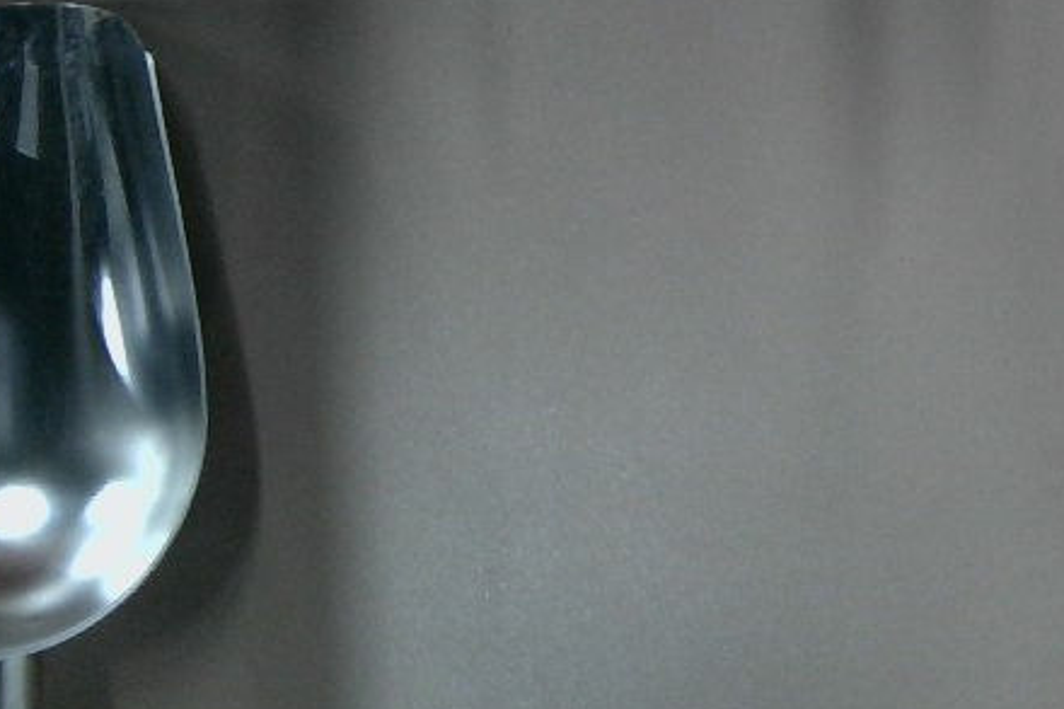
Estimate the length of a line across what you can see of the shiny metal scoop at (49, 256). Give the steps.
Actual span ≈ 14.9 cm
Edge pixels: (49, 6), (49, 647)
Span in pixels = 647 - 6 = 641 px
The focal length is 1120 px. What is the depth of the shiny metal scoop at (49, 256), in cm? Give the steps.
Depth = focal length * actual span / span in pixels = 1120 * 14.9 / 641 = 26.0 cm
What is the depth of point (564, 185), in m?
0.286
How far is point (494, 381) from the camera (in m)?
0.289
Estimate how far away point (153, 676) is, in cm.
28.8
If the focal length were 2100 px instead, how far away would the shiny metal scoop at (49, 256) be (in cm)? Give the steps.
Depth = focal length * actual span / span in pixels = 2100 * 14.9 / 641 = 48.8 cm
